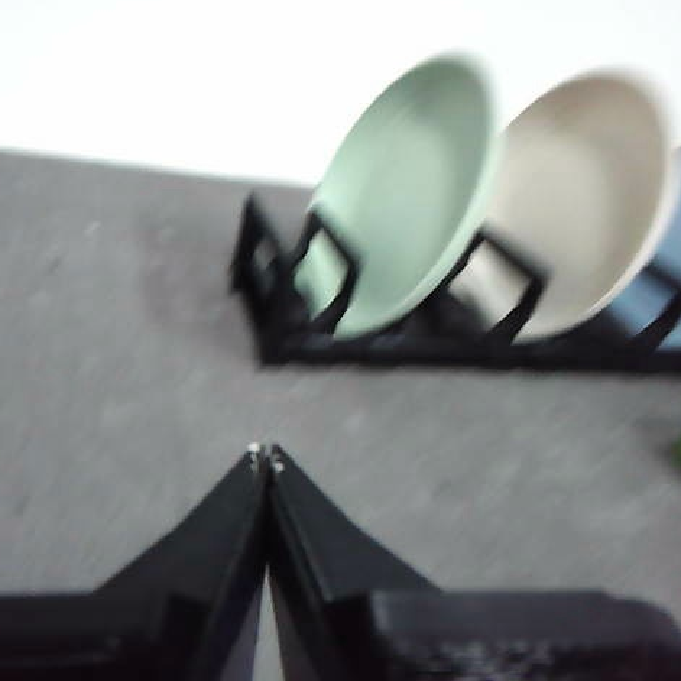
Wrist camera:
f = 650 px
To centre the rack near <443, 333> in the shot, which way should the camera pan, right or left?
Answer: right
Is a small rightward camera yaw a good way to centre the rack near <443, 333>?
Answer: yes
